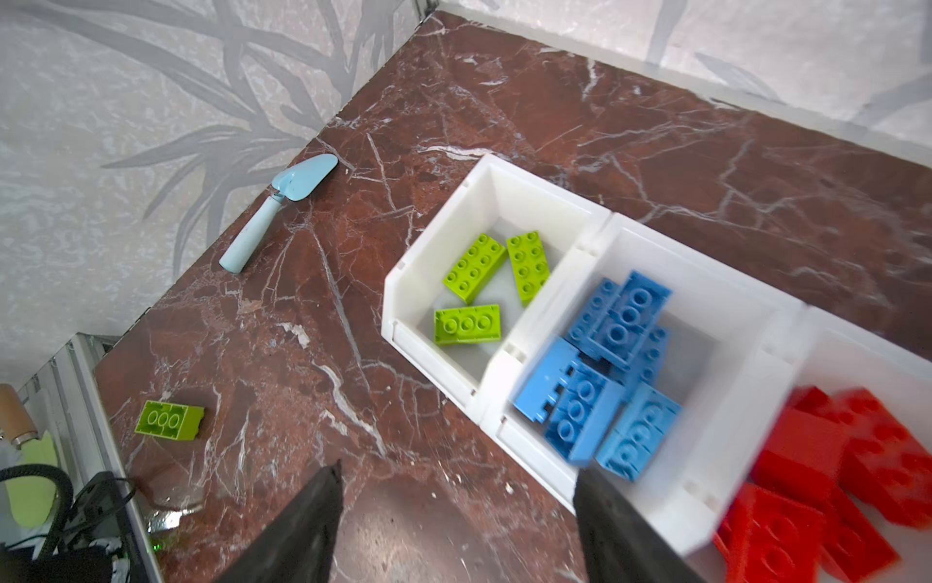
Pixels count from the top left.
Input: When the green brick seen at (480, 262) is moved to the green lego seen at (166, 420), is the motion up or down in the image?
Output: Down.
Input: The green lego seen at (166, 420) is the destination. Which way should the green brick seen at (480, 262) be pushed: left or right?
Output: Left.
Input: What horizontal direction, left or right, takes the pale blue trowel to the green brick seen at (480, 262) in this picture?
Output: Right.
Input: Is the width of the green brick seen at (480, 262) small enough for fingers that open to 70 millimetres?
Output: Yep.
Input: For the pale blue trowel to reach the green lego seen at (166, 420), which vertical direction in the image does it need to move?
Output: Down.
